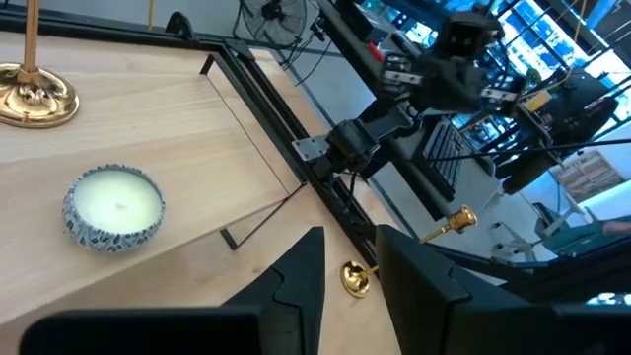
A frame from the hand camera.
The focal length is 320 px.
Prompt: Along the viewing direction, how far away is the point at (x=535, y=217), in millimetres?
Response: Around 3346 mm

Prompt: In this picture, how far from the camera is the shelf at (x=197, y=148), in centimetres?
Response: Around 33.7 cm

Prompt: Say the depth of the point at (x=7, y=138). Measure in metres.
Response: Around 0.234 m

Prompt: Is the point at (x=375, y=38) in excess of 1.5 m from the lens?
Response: Nope

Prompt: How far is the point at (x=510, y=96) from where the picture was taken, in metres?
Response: Around 0.409 m

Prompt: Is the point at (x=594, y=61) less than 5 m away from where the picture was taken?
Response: Yep

